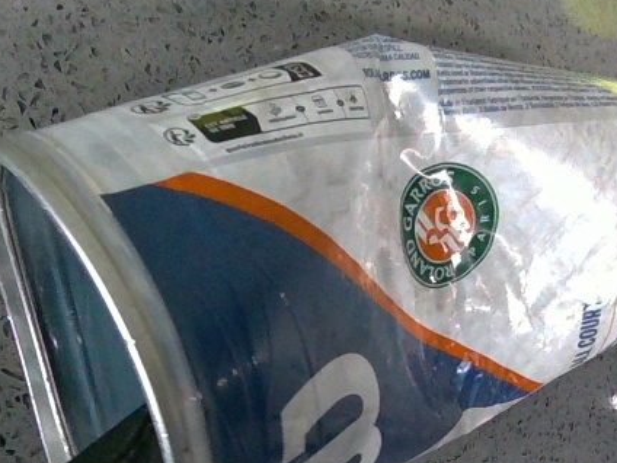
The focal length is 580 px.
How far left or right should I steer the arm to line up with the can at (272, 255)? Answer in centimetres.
2.0 centimetres to the left
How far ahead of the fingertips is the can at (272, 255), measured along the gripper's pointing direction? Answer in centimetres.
0.7 centimetres
